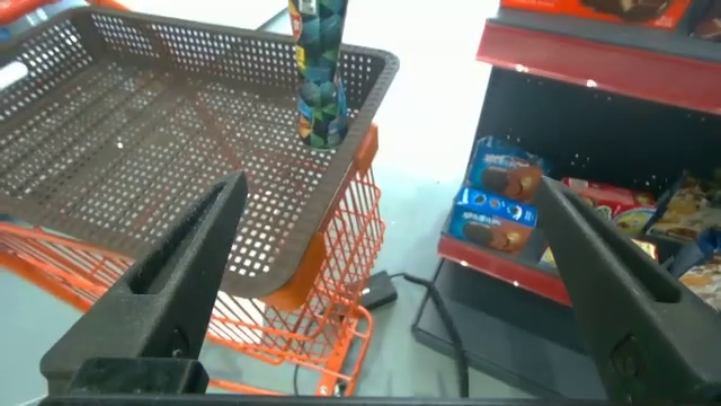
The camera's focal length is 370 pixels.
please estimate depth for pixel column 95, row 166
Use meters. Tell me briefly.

The z-distance from the camera to pixel column 95, row 166 is 0.456 m.

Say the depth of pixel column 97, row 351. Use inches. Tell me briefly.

The distance from the camera to pixel column 97, row 351 is 2.7 in.

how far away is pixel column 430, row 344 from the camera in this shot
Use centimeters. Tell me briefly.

The distance between the lens and pixel column 430, row 344 is 103.2 cm.

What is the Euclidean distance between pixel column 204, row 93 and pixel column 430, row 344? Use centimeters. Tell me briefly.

The Euclidean distance from pixel column 204, row 93 to pixel column 430, row 344 measures 84.2 cm.

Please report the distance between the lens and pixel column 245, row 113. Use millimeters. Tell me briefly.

From where the picture was taken, pixel column 245, row 113 is about 510 mm away.

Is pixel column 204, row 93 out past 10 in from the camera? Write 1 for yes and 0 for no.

1

